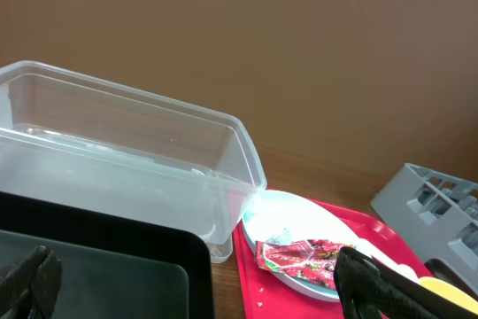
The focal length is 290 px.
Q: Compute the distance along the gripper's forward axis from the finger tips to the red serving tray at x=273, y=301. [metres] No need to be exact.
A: 0.13 meters
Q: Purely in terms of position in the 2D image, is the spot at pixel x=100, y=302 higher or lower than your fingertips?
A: lower
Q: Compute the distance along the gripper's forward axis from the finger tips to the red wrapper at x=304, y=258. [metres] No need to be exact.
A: 0.17 meters
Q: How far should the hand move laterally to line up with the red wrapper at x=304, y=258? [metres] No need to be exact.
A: 0.12 meters right
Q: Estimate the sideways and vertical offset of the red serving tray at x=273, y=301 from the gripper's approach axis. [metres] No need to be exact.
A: 0.08 meters right, 0.19 meters down
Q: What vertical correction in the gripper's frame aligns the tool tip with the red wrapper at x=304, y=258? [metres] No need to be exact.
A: 0.17 meters down
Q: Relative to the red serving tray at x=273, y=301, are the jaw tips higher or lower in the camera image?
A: higher
